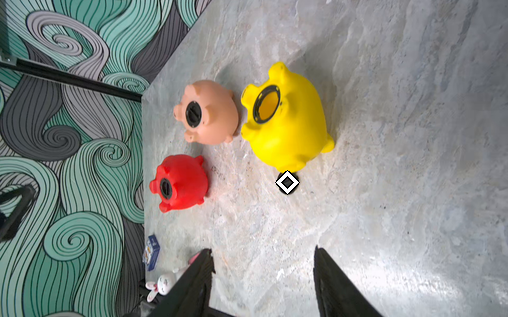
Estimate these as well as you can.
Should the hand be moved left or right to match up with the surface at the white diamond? That's right.
